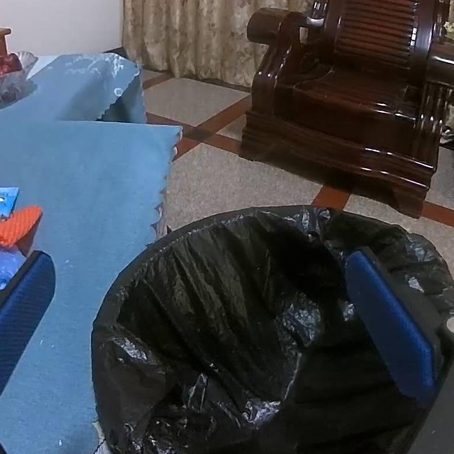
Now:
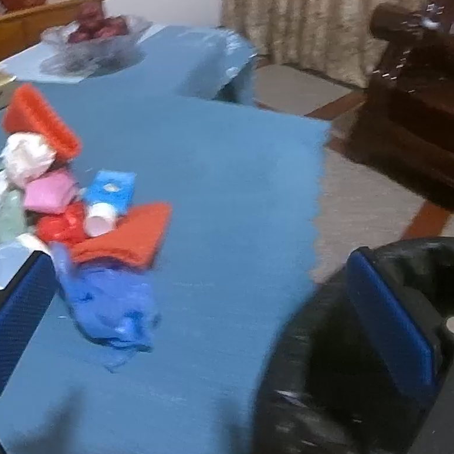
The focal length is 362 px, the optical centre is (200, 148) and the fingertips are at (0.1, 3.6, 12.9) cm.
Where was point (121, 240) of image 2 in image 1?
out of view
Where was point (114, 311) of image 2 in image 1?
out of view
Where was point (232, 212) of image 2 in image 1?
[90, 207]
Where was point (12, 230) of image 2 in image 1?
out of view
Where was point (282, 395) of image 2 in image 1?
[103, 326]
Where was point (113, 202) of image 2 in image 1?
out of view
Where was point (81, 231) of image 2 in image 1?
out of view
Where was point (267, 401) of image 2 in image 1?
[95, 333]
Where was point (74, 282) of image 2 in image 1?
out of view
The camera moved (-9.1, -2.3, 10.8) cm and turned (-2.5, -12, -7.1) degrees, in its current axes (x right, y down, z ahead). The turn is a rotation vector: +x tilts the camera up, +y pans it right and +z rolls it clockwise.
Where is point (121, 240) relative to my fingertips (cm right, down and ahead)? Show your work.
In image 1: out of view, so can't triangulate
Estimated depth ≈ 27.9 cm
Right of the camera ≈ -6.3 cm
Down from the camera ≈ 7.4 cm
From the fingertips = (right, down, depth) − fingertips = (-6.3, 7.4, 27.9) − (0.1, 3.6, 12.9) = (-6.4, 3.8, 15.0) cm
Between the fingers? no
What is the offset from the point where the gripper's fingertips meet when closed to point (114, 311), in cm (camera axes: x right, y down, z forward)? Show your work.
In image 1: out of view, so can't triangulate
Estimated depth ≈ 23.9 cm
Right of the camera ≈ -6.3 cm
Down from the camera ≈ 11.8 cm
From the fingertips = (right, down, depth) − fingertips = (-6.3, 11.8, 23.9) − (0.1, 3.6, 12.9) = (-6.4, 8.2, 11.0) cm
Between the fingers? no
